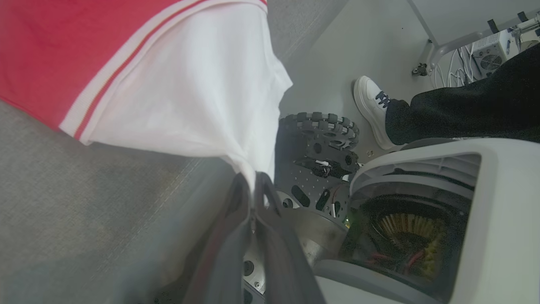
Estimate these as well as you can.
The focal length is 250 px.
For this image, determine the depth of point (30, 20). [cm]

13.1 cm

How far does the grey worktop near (37, 211) lie from the point of view of this shot, in cm?

13.0 cm

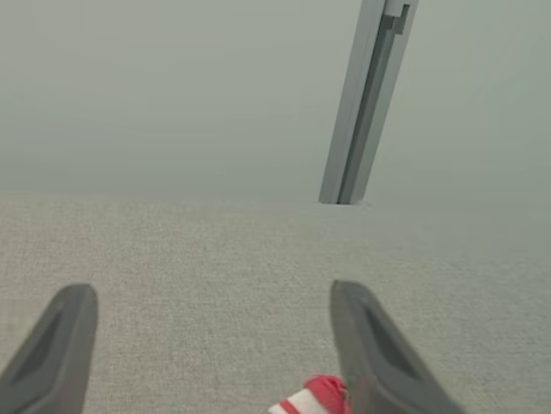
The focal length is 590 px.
For this image, determine the depth of point (366, 117). [cm]

78.9 cm

How far does point (225, 142) lie from the point of view of this shot, in cm?

73.7 cm

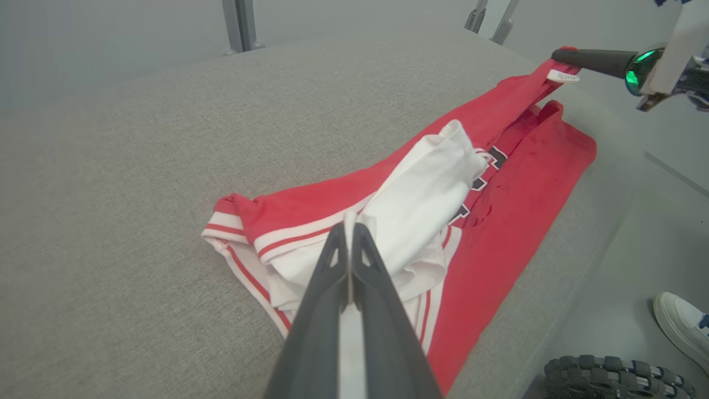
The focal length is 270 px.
For this image, determine the depth of point (156, 62). [cm]

51.4 cm

How far does point (58, 60) lie from the point of view of this shot, in cm?

41.3 cm

